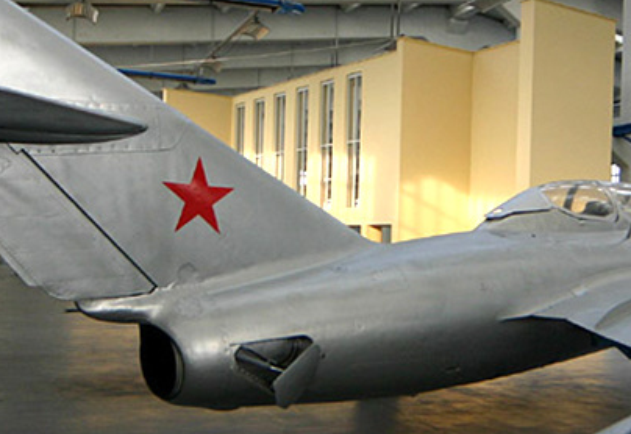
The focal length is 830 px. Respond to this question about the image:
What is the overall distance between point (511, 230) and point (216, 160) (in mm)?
2757

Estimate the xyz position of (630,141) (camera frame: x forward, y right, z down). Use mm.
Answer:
(19875, 7826, -1880)

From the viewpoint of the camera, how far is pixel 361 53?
31.6 meters

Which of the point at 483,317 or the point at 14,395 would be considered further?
the point at 14,395

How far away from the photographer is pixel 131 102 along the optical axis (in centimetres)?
524

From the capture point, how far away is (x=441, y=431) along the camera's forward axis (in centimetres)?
688

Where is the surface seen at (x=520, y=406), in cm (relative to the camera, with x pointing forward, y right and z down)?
(793, 205, 189)

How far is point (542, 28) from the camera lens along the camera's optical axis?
672 inches

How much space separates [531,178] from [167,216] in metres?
12.8

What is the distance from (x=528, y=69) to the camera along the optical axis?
667 inches

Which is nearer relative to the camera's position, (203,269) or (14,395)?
(203,269)

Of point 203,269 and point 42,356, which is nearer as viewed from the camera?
point 203,269

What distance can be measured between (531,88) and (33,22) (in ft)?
44.0

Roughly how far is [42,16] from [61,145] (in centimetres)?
2125

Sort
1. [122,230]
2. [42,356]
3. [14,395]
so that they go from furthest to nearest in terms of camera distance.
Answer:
[42,356] > [14,395] > [122,230]

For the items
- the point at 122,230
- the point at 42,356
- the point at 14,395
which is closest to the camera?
the point at 122,230

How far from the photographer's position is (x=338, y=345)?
17.3ft

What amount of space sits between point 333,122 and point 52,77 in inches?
735

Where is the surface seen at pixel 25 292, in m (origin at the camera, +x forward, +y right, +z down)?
(23.52, -7.78, 2.13)

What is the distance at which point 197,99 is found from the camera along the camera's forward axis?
31.3 m

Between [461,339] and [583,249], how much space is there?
1.73 m

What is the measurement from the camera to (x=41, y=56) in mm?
4989

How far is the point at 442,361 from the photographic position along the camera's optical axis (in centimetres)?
575
